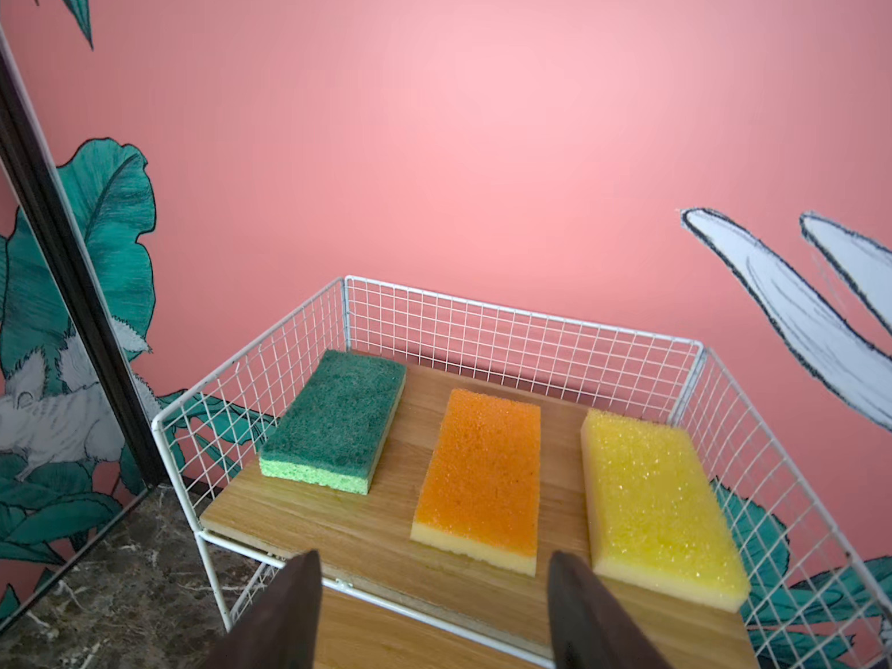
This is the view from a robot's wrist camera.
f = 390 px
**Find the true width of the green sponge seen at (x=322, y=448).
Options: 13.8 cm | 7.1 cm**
7.1 cm

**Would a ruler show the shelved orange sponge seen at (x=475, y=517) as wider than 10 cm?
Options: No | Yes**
No

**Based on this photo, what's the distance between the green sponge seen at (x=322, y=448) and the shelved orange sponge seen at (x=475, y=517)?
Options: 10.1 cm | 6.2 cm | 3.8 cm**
10.1 cm

